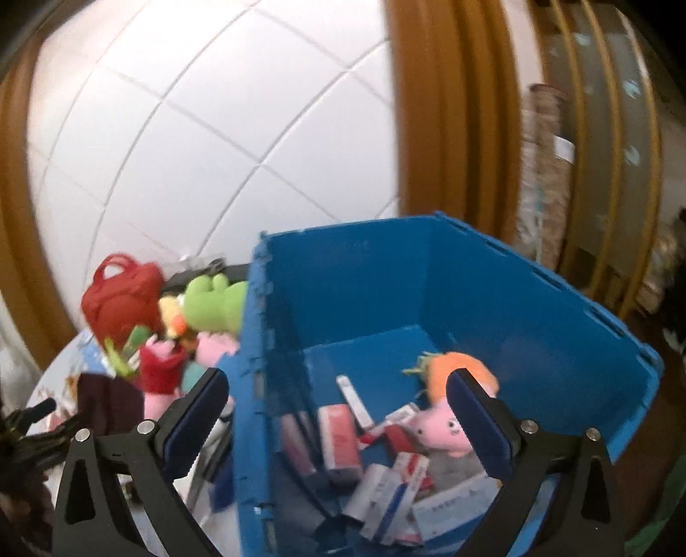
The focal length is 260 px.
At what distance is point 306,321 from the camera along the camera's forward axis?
50.9cm

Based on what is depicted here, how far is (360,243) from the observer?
45.8cm

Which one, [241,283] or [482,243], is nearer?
[482,243]

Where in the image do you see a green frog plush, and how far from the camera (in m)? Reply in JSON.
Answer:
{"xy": [210, 302], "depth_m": 0.557}

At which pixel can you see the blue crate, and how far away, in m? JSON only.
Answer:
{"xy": [493, 300], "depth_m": 0.349}

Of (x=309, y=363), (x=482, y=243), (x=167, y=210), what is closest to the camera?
(x=482, y=243)

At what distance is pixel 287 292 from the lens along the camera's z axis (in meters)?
0.471

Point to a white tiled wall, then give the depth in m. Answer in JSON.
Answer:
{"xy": [215, 129], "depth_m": 0.607}

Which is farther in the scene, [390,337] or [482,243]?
[390,337]

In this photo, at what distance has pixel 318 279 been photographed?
47.3 cm

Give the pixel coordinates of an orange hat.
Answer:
(446, 369)

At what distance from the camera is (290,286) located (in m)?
0.467

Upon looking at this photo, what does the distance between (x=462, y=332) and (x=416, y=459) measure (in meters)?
0.237

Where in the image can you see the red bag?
(120,296)

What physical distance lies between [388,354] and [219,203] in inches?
25.73

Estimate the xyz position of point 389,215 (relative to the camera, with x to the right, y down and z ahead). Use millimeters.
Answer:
(162, -245, 819)

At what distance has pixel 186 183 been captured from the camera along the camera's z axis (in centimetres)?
67.3

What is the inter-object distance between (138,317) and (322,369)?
0.538 m

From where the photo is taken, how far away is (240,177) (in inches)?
27.64

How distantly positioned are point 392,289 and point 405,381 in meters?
0.180

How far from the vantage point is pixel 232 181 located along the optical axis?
27.69 inches

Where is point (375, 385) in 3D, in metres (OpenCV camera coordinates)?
(0.066, 0.171, 0.454)
